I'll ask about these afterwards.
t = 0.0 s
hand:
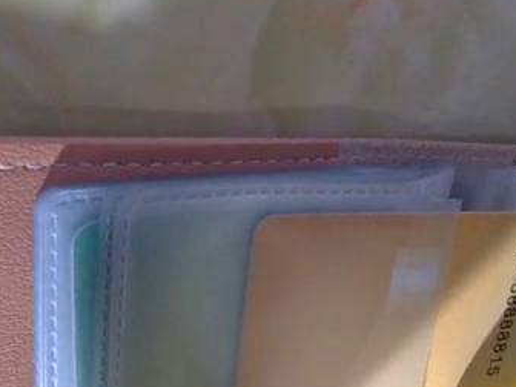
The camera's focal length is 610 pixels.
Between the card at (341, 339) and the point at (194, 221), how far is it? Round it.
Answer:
3 centimeters
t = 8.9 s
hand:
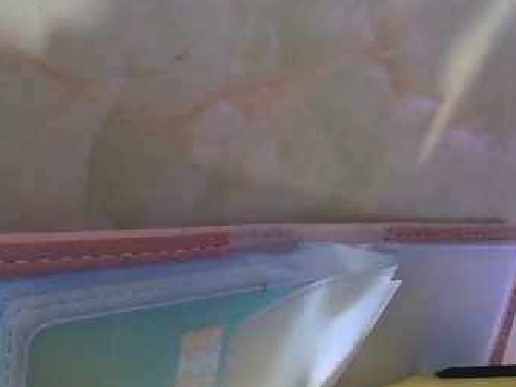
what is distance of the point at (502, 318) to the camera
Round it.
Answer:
17 centimeters
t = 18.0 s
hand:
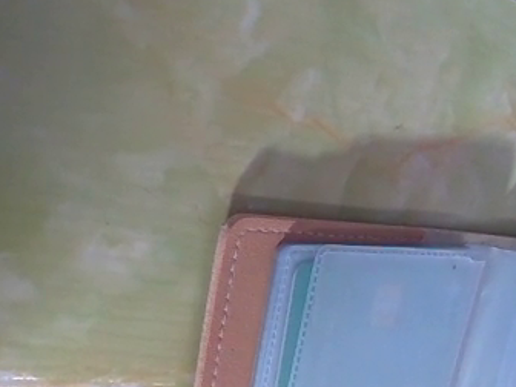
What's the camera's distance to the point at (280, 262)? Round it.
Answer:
13 centimeters
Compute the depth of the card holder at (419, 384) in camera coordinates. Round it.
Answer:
16 centimeters
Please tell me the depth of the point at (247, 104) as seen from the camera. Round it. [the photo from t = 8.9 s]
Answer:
10 centimeters
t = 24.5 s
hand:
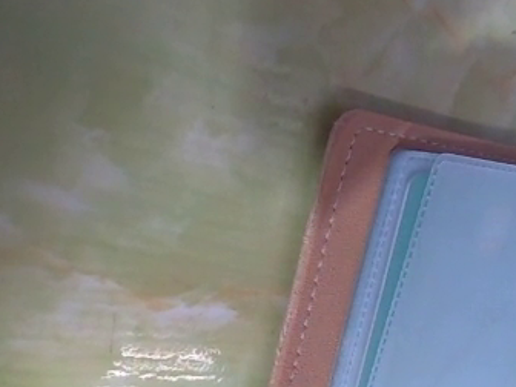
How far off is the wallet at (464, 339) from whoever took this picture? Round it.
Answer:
14 centimeters
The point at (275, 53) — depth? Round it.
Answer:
11 centimeters
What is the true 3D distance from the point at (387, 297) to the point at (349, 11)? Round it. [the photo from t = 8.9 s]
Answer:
6 centimeters
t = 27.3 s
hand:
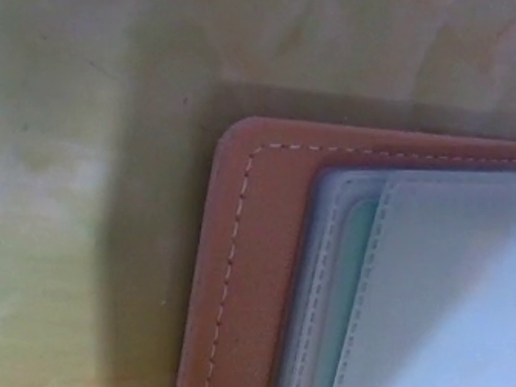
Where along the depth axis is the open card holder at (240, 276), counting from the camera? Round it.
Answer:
8 centimeters
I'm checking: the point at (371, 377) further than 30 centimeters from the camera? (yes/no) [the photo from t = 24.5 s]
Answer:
no
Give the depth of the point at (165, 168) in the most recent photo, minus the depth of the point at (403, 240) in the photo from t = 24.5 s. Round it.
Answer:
-5 centimeters
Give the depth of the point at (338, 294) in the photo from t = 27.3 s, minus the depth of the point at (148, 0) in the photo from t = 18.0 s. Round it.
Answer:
-3 centimeters
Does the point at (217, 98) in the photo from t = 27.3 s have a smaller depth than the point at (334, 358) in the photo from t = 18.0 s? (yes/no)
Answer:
yes
